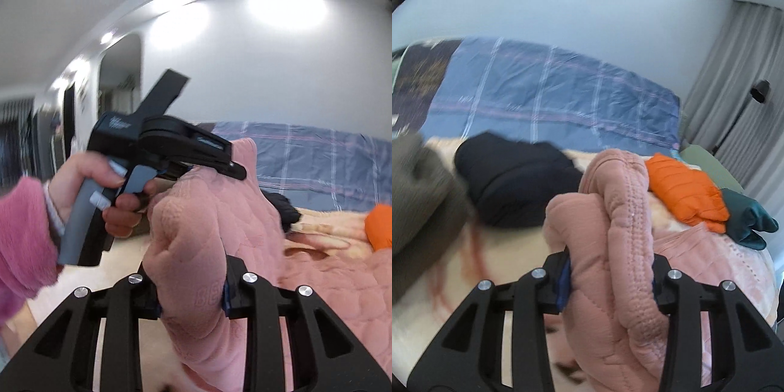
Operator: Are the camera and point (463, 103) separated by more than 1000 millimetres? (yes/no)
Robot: No
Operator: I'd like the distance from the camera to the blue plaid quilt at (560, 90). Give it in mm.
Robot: Roughly 843 millimetres
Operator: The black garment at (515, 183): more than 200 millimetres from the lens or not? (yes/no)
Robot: Yes
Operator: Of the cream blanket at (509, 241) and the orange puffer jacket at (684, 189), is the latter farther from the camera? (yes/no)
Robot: Yes
